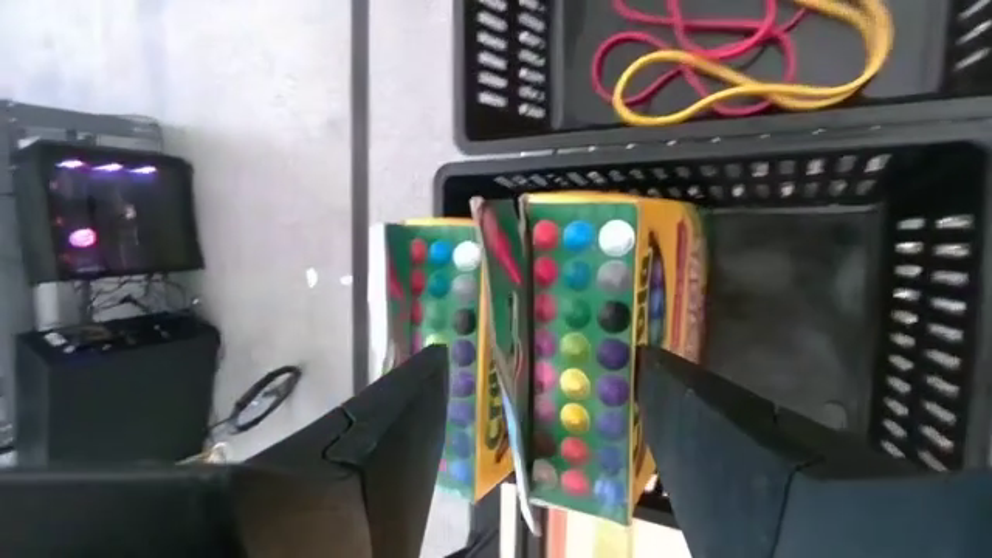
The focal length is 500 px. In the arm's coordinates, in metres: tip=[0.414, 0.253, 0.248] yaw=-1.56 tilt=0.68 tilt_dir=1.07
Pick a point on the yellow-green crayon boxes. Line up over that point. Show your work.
Yellow-green crayon boxes: pixel (582, 357)
Where the gripper would land: (559, 366)
Gap right in the image ≈ 0.005 m
Gap up in the image ≈ 0.003 m
Image right, in the arm's axes = (cos(yaw), sin(yaw)) = (cos(-1.56), sin(-1.56)) = (0.011, -1.000)
Image up, in the arm's axes = (-sin(yaw), cos(yaw)) = (1.000, 0.011)
Move = gap right × image right + gap up × image up = 0.005 × (0.011, -1.000) + 0.003 × (1.000, 0.011) = (0.003, -0.005) m
Goal = tip + move = (0.414, 0.253) + (0.003, -0.005) = (0.417, 0.248) m
Distance to move = √(0.003² + (-0.005)²) = 0.006 m
Lined up already (within 0.02 m)? 0.006 < 0.02, so yes
